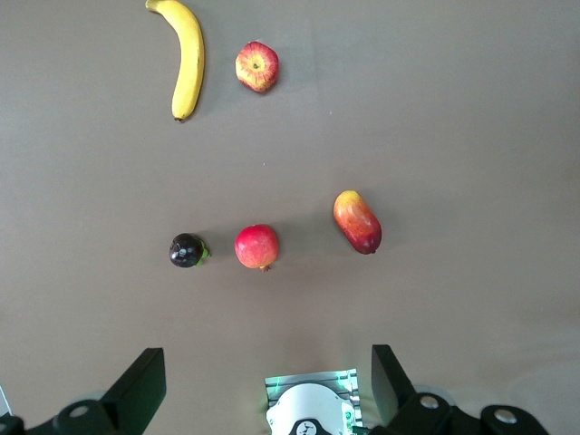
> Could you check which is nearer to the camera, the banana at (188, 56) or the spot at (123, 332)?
The banana at (188, 56)
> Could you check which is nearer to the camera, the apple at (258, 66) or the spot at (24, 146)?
The apple at (258, 66)
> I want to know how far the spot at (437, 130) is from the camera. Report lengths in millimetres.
610 mm
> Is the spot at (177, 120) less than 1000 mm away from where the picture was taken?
Yes
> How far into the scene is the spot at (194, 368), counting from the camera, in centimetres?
74.8 cm
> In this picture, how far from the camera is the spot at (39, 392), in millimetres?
774 mm
